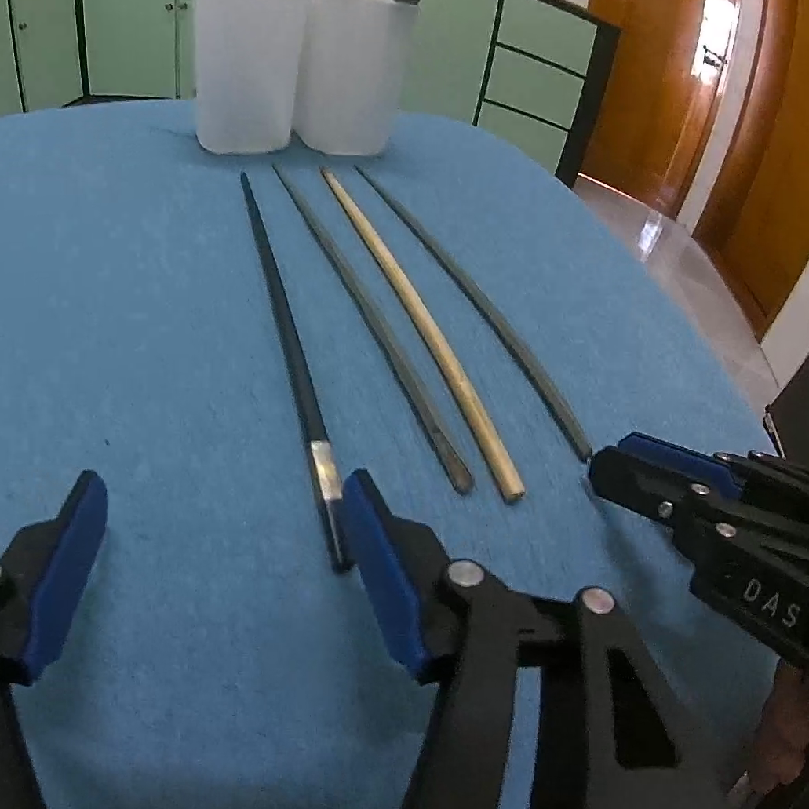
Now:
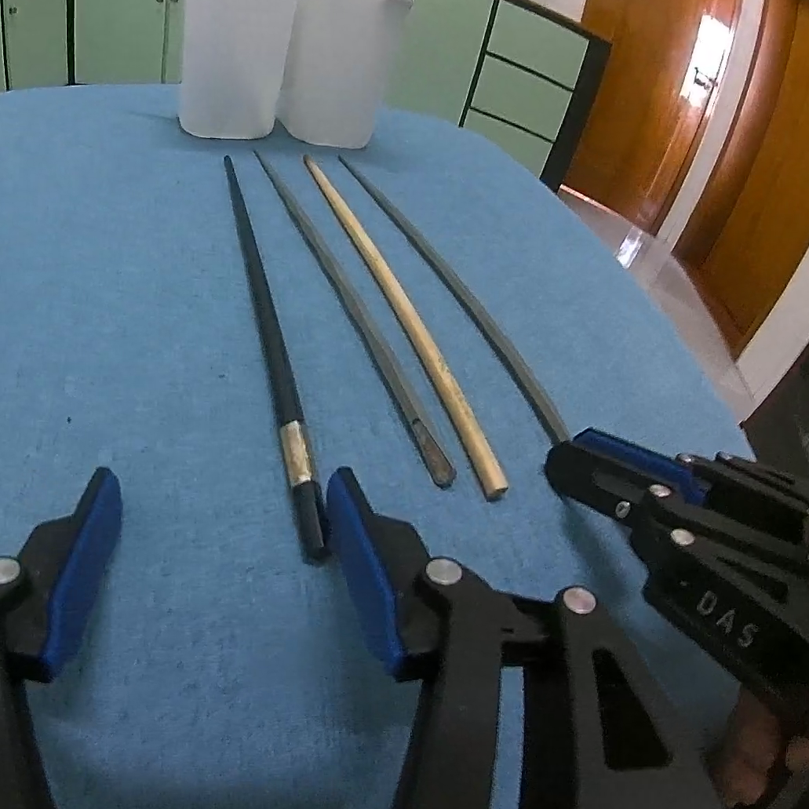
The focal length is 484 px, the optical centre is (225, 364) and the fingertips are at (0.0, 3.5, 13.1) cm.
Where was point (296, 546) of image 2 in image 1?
[324, 555]
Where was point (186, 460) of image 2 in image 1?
[219, 475]
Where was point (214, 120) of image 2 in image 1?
[230, 135]
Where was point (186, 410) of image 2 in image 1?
[217, 427]
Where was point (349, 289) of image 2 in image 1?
[368, 301]
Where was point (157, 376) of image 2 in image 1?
[187, 394]
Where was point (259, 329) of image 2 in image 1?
[282, 346]
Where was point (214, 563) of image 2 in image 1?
[249, 572]
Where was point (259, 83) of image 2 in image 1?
[272, 96]
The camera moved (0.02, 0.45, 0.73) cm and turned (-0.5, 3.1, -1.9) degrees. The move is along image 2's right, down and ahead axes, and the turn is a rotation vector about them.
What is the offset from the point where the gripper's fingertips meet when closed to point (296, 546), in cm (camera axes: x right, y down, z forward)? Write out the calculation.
In image 1: (324, 555)
Lens distortion: small
With the camera's turn undone = (324, 555) rotated by (0.5, -3.1, 1.9) degrees = (290, 551)
Disparity in x = 290 - 296 = -6 px, too small to triangulate
Depth by eye ≈ 12.1 cm
Right of the camera ≈ 1.9 cm
Down from the camera ≈ 4.8 cm
Offset = (right, down, depth) - fingertips = (1.9, 4.8, 12.1) - (0.0, 3.5, 13.1) = (1.9, 1.3, -1.0) cm
Between the fingers? maybe
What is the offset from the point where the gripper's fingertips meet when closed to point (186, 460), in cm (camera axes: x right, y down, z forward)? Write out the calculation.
In image 1: (219, 475)
Lens distortion: small
With the camera's turn undone = (219, 475) rotated by (0.5, -3.1, 1.9) degrees = (189, 470)
Disparity in y = 470 - 460 = 10 px
Pixels from centre = 470 - 364 = 106 px
Depth = (focal length * move down - pixels from centre * move ahead) / disparity = (484 * 0.45 - 106 * 0.73) / 10 = (217.8 - 77.38) / 10 = 140.42 / 10 = 14.0 cm
Right of the camera = (x - centre x) * depth / focal length = (186 - 225) * 14.0 / 484 = -1.1 cm
Down from the camera = (y - centre y) * depth / focal length = (460 - 364) * 14.0 / 484 = 2.8 cm
Offset = (right, down, depth) - fingertips = (-1.1, 2.8, 14.0) - (0.0, 3.5, 13.1) = (-1.1, -0.7, 0.9) cm
Between the fingers? maybe
